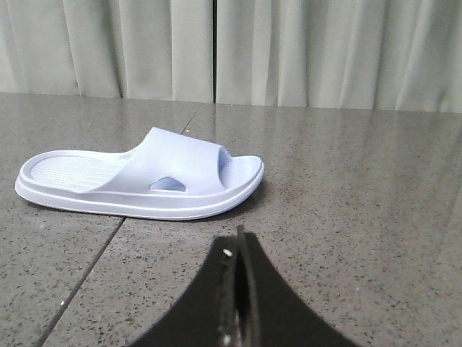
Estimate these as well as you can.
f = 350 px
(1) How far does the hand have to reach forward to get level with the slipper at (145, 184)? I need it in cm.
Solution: ~19 cm
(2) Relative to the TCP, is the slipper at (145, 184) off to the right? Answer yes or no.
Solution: no
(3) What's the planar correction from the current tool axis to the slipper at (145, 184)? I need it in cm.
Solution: 8 cm to the left, then 5 cm down
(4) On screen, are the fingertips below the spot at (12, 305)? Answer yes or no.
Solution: no
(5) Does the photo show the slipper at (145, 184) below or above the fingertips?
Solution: above
